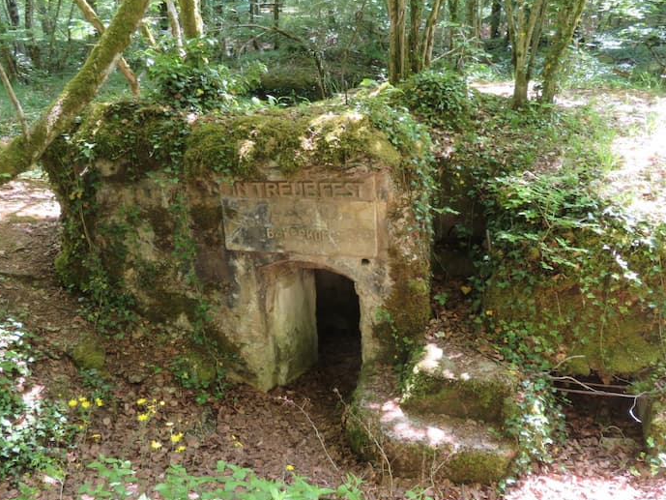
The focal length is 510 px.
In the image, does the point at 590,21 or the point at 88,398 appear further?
the point at 590,21

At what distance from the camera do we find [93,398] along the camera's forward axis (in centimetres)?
586

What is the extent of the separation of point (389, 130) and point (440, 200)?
1.71m

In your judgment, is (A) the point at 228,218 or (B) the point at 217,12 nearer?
(A) the point at 228,218

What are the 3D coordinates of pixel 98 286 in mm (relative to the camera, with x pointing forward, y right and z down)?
(6846, -3190, 504)

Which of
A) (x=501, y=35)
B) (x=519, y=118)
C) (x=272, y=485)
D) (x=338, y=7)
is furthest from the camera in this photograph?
(x=501, y=35)

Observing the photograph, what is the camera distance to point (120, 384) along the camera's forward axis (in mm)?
6223

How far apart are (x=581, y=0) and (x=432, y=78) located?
2.36 m

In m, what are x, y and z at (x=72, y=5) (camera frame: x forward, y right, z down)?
(16.75, -8.47, -7.91)

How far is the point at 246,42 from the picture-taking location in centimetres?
1189

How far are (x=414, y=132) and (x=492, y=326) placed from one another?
2505 millimetres

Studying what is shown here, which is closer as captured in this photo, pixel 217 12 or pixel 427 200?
pixel 427 200

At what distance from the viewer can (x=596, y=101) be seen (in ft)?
32.1

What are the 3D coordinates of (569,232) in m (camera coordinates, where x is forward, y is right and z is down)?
(5.86, 2.73, -0.19)

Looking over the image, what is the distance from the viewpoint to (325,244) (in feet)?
19.7

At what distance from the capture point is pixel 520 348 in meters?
5.91

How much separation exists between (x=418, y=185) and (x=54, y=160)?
4.74 metres

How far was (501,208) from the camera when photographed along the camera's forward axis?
648 cm

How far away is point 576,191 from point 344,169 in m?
2.83

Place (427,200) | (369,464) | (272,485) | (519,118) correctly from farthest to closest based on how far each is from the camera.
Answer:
1. (519,118)
2. (427,200)
3. (369,464)
4. (272,485)

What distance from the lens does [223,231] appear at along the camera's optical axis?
20.9ft

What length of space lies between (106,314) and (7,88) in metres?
2.95

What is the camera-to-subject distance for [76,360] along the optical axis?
20.2ft
